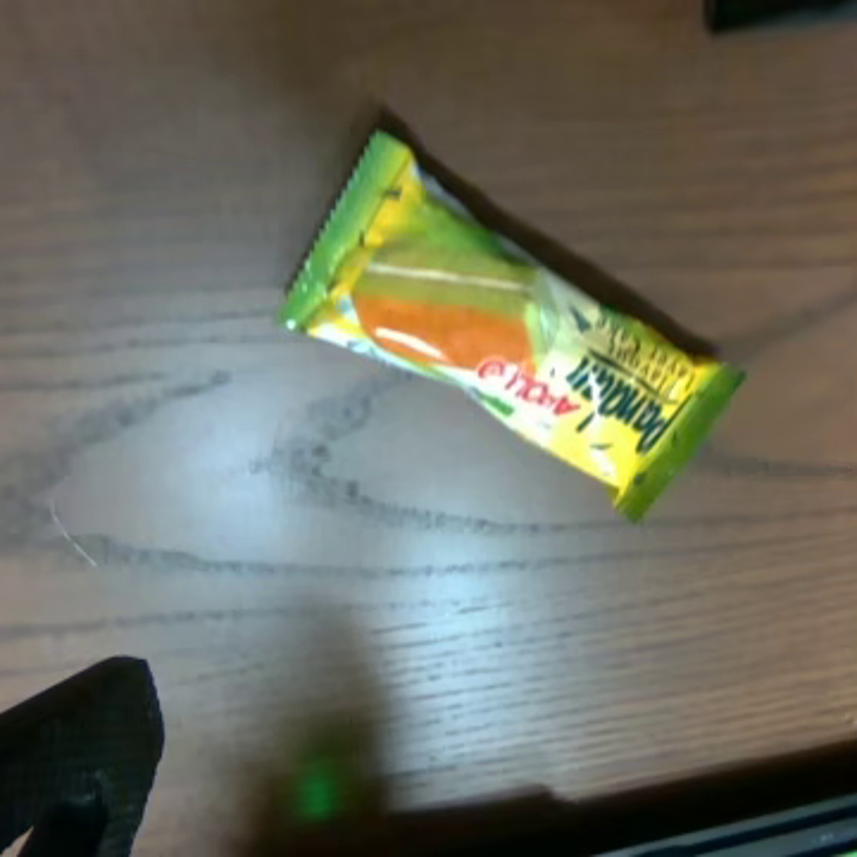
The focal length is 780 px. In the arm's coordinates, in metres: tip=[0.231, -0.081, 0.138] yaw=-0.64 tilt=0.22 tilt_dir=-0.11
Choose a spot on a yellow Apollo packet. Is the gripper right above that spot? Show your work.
Yellow Apollo packet: at (420, 289)
Spot straight below the gripper: (410, 373)
Gap right in the image ~ 0.002 m
Gap up in the image ~ 0.029 m
Image right, in the arm's axes = (cos(yaw), sin(yaw)) = (cos(-0.64), sin(-0.64)) = (0.802, -0.597)
Image up, in the arm's axes = (-sin(yaw), cos(yaw)) = (0.597, 0.802)
Move = gap right * image right + gap up * image up = 0.002 * (0.802, -0.597) + 0.029 * (0.597, 0.802) = (0.019, 0.022) m
New position = tip + move = (0.231, -0.081) + (0.019, 0.022) = (0.250, -0.059) m
Length of the move = sqrt(0.019**2 + 0.022**2) = 0.029 m
Lined up (within 0.02 m)? 0.029 >= 0.02, so no
